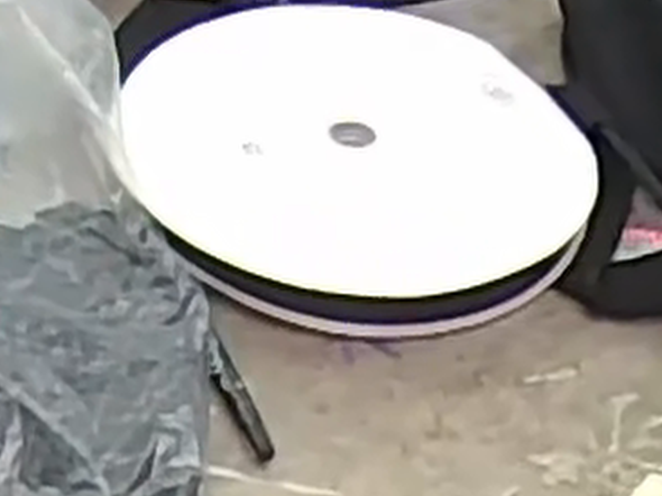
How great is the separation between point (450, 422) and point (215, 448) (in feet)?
0.278

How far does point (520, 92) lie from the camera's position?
63.9cm

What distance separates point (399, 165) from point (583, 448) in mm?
154

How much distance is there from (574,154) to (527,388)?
0.134 meters

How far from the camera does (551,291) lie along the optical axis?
0.571m

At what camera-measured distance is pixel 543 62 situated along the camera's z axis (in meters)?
0.713

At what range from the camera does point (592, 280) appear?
1.873 ft

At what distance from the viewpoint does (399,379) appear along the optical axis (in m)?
0.531

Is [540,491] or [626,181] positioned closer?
[540,491]

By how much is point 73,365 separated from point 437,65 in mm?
230

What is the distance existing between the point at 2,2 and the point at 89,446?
0.593 ft

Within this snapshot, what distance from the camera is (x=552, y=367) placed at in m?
0.541

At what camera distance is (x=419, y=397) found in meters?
0.525

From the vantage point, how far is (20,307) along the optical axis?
0.516m

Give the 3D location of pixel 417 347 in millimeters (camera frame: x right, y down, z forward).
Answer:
(32, 37, 546)

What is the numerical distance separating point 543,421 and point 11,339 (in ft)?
0.622

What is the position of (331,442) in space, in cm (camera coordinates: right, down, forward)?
(0.0, 6.8, 50.4)

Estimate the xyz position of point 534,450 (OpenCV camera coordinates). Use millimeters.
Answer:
(69, 69, 510)

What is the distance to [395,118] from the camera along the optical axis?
23.98 inches
